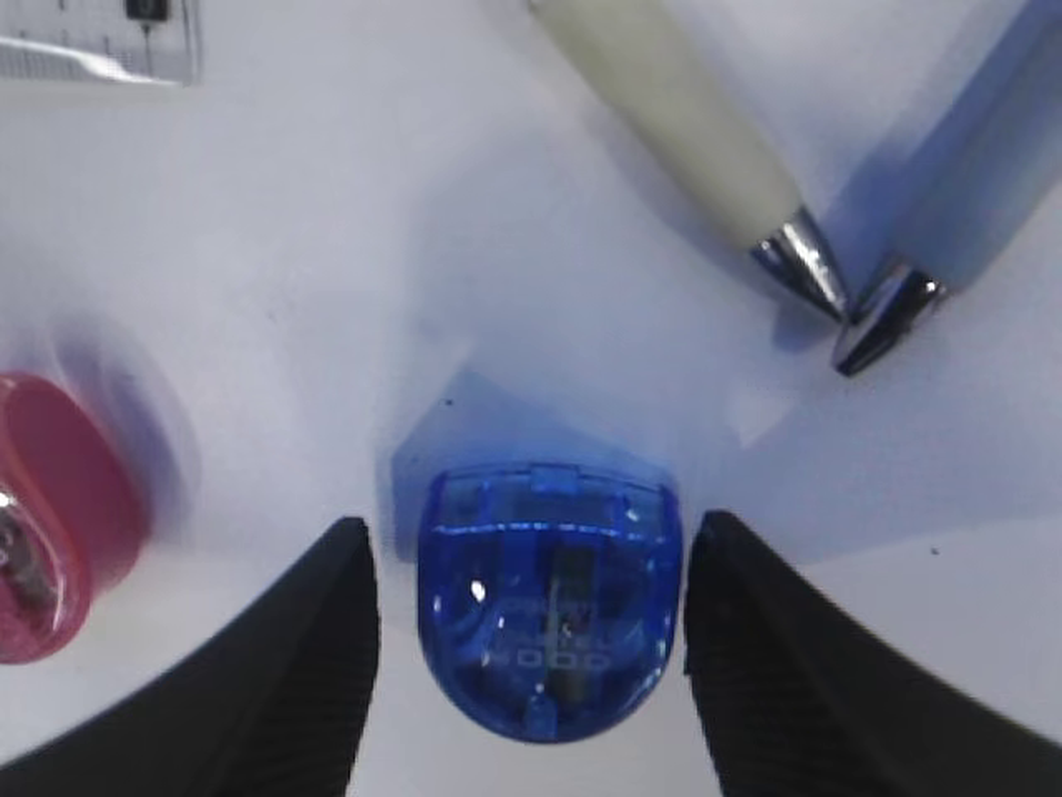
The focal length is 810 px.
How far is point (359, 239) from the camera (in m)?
0.11
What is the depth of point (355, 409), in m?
0.12
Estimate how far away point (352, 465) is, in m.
0.13
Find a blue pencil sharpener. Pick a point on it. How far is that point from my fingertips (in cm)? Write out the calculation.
Where the fingertips would meet: pixel (526, 537), depth ≈ 12.1 cm
Blue pencil sharpener: pixel (551, 563), depth ≈ 10.8 cm
Forward = object depth - fingertip depth = 10.8 - 12.1 = -1.3 cm
Right of the fingertips ≈ 0.3 cm
Down from the fingertips ≈ 0.1 cm
Total distance = sqrt(forward^2 + right^2 + down^2) = sqrt((-1.3)^2 + 0.3^2 + 0.1^2) = 1.3 cm
